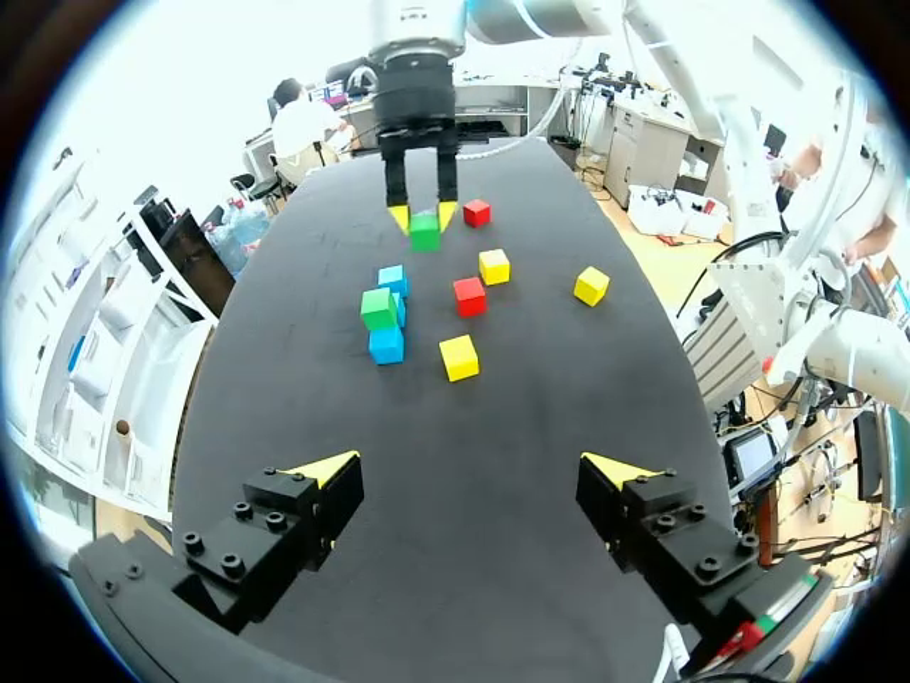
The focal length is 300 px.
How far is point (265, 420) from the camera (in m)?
0.286
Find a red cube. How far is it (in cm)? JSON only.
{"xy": [469, 290], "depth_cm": 32.8}
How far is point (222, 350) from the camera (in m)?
0.346
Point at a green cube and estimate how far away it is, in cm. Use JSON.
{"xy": [424, 224], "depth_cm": 28.9}
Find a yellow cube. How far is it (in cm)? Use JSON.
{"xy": [459, 356], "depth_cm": 28.5}
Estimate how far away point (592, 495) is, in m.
0.087
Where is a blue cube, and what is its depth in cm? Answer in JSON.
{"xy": [387, 342], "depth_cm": 29.8}
